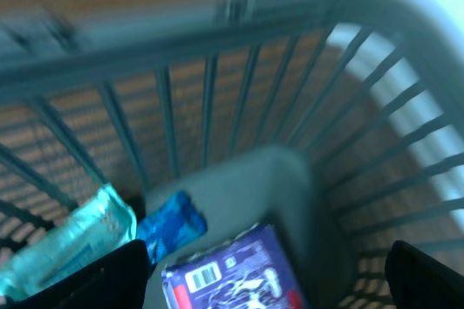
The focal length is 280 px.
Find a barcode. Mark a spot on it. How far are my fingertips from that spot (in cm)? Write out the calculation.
Where the fingertips would meet: at (263, 257), depth: about 9.5 cm
Barcode: at (205, 275), depth: about 28.8 cm
Ahead = object depth - fingertip depth = 28.8 - 9.5 = 19.3 cm
Right of the fingertips: about -6.1 cm
Down from the fingertips: about 8.7 cm
Straight-line distance = sqrt(ahead^2 + right^2 + down^2) = sqrt(19.3^2 + (-6.1)^2 + 8.7^2) = 22.0 cm
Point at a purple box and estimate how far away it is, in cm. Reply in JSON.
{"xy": [238, 279], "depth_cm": 29.3}
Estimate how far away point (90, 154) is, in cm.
22.8
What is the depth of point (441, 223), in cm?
26.7
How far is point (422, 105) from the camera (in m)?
0.244
